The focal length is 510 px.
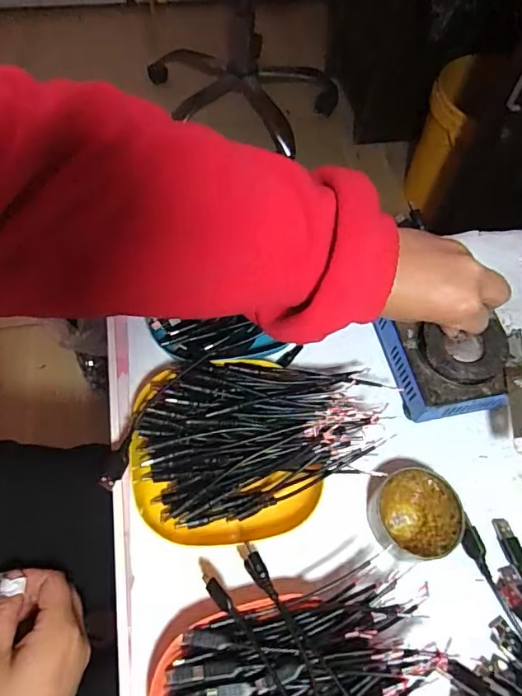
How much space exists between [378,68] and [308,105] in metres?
0.24

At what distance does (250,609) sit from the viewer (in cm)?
33.7

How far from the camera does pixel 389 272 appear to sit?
332 mm

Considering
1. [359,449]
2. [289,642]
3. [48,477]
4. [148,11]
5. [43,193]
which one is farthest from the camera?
[148,11]

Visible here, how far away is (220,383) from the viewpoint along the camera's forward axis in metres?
0.39

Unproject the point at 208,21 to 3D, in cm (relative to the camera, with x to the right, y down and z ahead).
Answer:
(-17.3, -106.2, 161.4)

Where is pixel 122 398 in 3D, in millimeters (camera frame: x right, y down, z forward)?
(-117, 42, 428)

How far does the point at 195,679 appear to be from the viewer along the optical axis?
0.31 metres

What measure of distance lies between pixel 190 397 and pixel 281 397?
70mm

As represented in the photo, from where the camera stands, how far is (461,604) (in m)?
0.38

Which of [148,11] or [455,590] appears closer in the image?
[455,590]

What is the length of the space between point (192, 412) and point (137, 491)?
0.231ft

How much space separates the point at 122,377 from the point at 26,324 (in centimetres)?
68.2

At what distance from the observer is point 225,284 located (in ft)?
1.07

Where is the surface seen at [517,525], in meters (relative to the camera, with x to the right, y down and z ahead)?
(0.198, 0.137, 0.399)

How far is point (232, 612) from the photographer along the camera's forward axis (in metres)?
0.33

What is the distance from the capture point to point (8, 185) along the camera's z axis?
0.839 feet

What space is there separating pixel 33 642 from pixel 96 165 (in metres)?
0.30

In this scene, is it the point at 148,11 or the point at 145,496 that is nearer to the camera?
the point at 145,496

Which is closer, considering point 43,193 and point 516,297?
point 43,193

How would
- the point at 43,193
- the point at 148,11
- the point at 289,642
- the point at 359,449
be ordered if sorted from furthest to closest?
the point at 148,11
the point at 359,449
the point at 289,642
the point at 43,193

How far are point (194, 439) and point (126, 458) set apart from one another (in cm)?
5.1

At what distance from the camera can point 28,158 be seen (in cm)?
25.3
